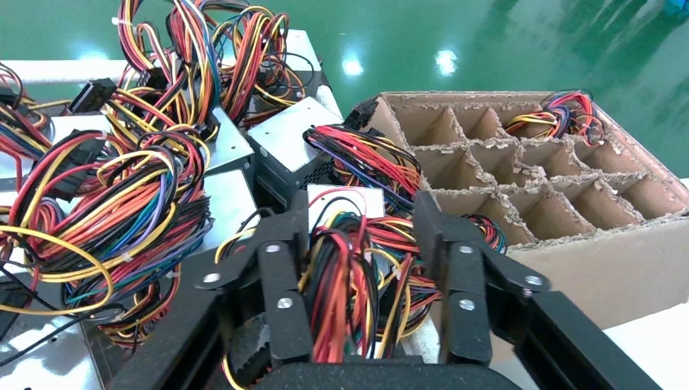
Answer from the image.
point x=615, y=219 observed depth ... 47.0 centimeters
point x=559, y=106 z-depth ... 55.5 centimeters
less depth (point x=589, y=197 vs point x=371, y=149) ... point x=371, y=149
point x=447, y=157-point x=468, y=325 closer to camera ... point x=468, y=325
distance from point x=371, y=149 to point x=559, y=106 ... 36.5 centimeters
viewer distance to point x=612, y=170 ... 54.9 centimeters
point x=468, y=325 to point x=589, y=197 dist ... 51.9 centimeters
